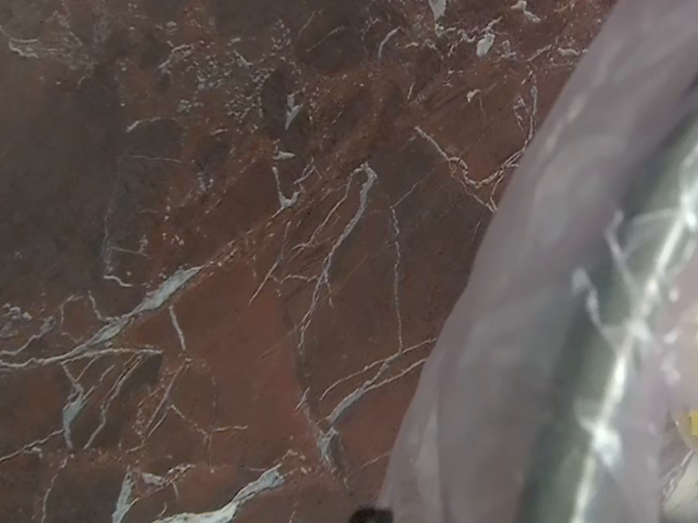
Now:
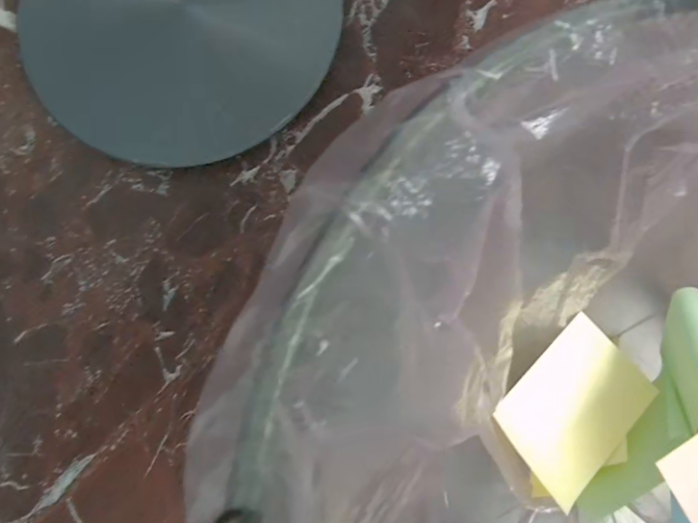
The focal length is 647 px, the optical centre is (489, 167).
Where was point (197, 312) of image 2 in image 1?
[321, 137]
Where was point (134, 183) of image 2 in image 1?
out of view
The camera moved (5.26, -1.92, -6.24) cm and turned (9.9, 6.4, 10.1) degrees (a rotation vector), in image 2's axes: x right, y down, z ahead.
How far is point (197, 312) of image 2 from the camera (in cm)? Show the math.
Match in image 1: (321, 137)
Lens distortion: small, but non-square pixels can throw off triangulation
Depth ≈ 38.3 cm
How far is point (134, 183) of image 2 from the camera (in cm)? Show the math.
Match in image 1: out of view, so can't triangulate
Depth ≈ 39.7 cm
